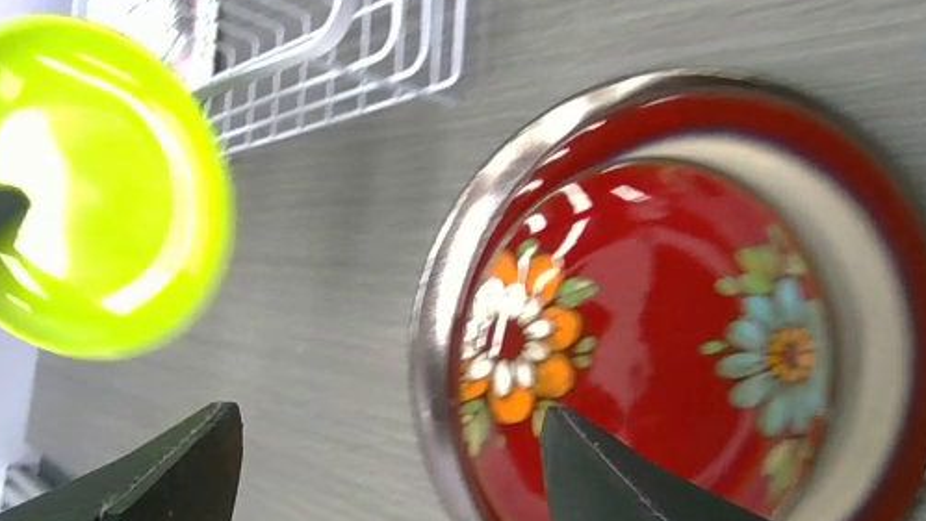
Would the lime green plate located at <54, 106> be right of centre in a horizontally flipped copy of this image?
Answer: yes
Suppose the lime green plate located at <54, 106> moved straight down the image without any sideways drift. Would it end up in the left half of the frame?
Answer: yes
